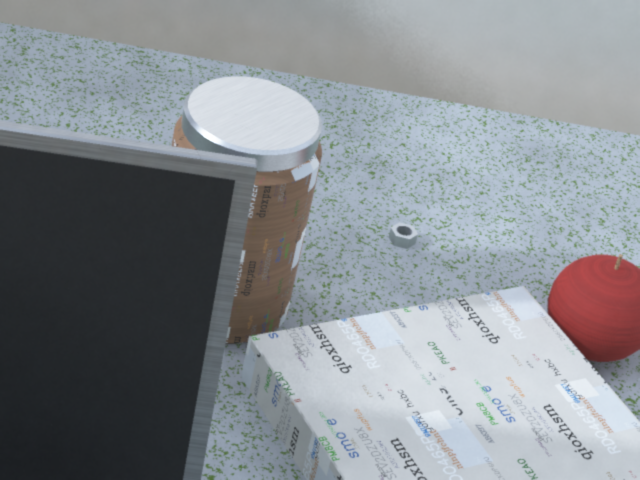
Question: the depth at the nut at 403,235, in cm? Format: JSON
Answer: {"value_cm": 114.9}

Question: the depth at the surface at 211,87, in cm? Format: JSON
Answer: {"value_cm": 100.0}

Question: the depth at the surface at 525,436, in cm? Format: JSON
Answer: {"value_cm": 97.3}

